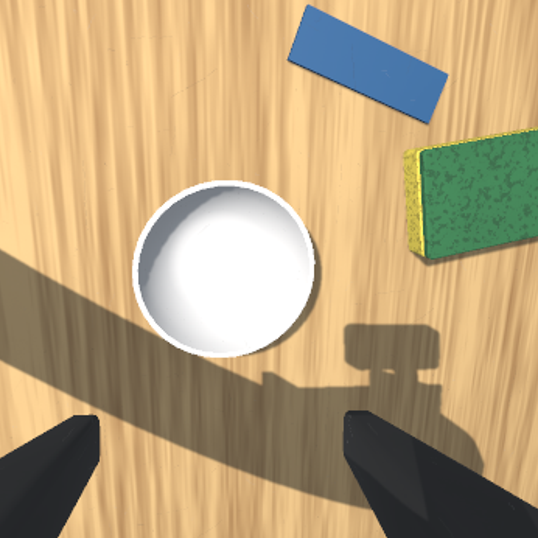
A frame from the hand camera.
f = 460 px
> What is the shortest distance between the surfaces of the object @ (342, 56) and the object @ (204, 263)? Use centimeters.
8
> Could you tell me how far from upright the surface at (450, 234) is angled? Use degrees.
90
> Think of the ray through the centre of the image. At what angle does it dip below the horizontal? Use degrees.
70
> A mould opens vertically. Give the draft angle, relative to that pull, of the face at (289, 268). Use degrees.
38
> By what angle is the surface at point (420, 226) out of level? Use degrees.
88
